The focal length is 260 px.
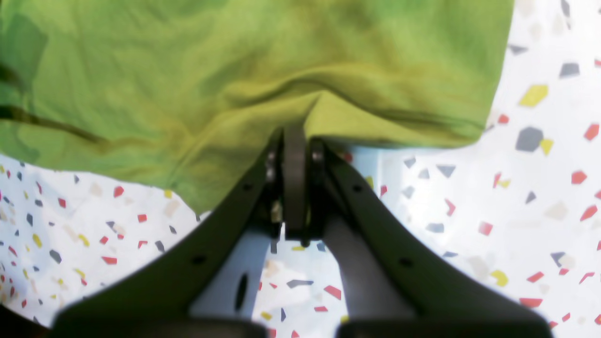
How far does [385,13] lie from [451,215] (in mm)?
117

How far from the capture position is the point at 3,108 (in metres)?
0.167

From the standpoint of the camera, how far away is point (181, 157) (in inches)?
6.05

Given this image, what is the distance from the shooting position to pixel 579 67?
125 millimetres

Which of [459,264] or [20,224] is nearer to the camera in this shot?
[459,264]

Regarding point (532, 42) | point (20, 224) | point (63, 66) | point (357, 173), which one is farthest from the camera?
point (20, 224)

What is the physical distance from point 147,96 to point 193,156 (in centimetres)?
4.5

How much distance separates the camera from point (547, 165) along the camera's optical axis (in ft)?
0.454

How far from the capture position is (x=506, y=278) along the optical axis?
157 millimetres

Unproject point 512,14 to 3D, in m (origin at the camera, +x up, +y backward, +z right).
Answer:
(0.072, -0.117, 0.098)

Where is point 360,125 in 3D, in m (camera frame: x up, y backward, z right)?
(0.021, -0.122, 0.028)

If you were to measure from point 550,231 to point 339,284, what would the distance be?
5.10 inches

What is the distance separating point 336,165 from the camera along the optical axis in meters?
0.096

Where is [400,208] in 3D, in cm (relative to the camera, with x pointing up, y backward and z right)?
(-2.4, -15.8, 6.1)

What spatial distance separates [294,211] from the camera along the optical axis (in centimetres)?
9.5

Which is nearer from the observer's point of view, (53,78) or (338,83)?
(338,83)

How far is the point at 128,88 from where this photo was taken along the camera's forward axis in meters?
0.150

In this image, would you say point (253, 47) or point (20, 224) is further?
point (20, 224)

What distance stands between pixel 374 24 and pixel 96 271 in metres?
0.277

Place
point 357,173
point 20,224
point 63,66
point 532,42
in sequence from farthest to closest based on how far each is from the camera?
point 20,224, point 63,66, point 532,42, point 357,173

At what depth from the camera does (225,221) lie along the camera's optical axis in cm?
7.1

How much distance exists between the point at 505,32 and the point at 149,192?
0.232 m

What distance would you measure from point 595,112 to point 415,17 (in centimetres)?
10.7
